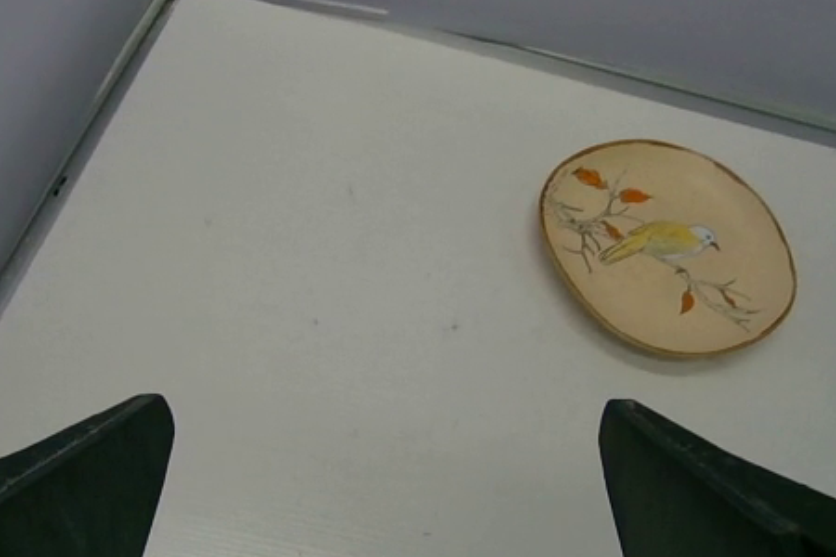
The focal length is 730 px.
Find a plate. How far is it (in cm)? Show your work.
Pixel: (666, 244)
Edge pixels: (575, 156), (757, 338)
Span in pixels = √((757 - 575)² + (338 - 156)²) = 257 px
Actual span ≈ 19.4 cm
Distance = focal length · actual span / span in pixels = 730 · 19.4 / 257 = 55.1 cm
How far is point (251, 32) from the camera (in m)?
0.62
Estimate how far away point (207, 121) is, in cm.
56.1
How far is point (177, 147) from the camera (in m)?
0.54
